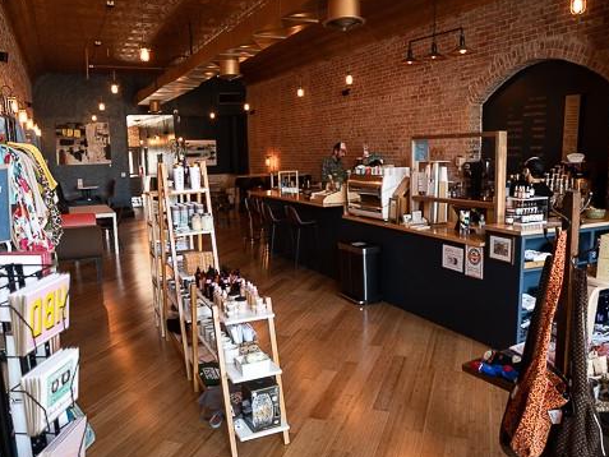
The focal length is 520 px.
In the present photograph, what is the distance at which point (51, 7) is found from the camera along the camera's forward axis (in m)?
7.81

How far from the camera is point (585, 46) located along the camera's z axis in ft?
20.3

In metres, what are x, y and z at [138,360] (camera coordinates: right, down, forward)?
(-1.41, 1.12, 4.32)

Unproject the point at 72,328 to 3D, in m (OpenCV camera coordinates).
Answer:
(-2.35, 1.01, 5.15)

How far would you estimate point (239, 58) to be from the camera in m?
7.98

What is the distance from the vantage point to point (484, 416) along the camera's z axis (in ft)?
10.8

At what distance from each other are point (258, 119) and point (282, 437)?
12916mm

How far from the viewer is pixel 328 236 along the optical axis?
701 cm

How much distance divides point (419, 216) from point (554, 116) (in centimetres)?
292

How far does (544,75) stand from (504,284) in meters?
3.99

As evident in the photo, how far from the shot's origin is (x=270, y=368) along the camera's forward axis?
3026mm

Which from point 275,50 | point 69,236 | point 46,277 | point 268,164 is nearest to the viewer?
point 46,277

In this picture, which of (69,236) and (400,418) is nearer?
(400,418)

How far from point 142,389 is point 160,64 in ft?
35.1

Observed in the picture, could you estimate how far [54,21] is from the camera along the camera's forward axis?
8645 millimetres

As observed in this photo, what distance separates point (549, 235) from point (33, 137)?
851 cm

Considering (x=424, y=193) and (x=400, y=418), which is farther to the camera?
(x=424, y=193)

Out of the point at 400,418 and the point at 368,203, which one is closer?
the point at 400,418

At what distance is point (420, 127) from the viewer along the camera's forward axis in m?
8.81

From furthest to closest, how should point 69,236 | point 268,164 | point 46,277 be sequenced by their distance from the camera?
point 268,164
point 69,236
point 46,277

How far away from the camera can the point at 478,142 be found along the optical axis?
799 centimetres

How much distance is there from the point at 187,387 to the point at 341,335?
1.60 meters

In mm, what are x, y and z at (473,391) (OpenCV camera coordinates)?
(1191, 1152, 3642)
